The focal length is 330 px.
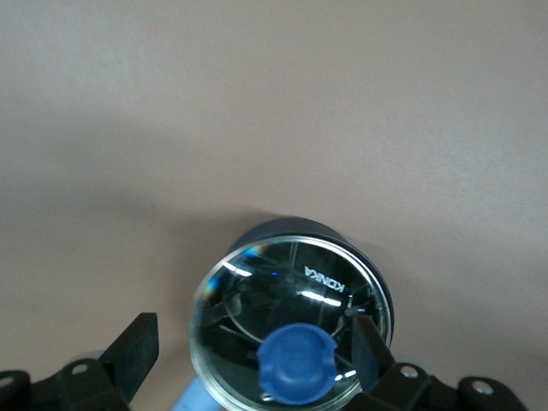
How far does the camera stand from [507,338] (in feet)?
1.230

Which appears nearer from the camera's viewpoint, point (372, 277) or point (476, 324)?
point (372, 277)

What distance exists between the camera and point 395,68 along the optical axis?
0.326 meters

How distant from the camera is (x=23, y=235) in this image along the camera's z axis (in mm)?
349

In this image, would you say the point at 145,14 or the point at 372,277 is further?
the point at 145,14

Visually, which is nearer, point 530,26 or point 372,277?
point 372,277

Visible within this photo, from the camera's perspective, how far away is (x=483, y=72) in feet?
1.074

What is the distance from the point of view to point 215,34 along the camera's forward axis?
1.046ft

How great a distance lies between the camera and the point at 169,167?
339 millimetres

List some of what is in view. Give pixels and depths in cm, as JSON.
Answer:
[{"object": "blue knob", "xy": [297, 364], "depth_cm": 23.4}]

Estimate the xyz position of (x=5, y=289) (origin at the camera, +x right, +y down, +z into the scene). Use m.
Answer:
(-0.295, 0.088, 0.358)

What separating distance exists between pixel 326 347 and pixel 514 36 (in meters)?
0.343

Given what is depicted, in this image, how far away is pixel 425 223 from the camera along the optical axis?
0.352m

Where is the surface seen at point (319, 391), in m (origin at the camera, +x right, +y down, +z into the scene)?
(0.030, 0.127, 0.230)

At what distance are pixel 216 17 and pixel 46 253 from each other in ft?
0.984

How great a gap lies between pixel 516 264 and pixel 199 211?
0.349 m

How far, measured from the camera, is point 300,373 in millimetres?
234

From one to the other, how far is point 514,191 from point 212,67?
33.7 cm
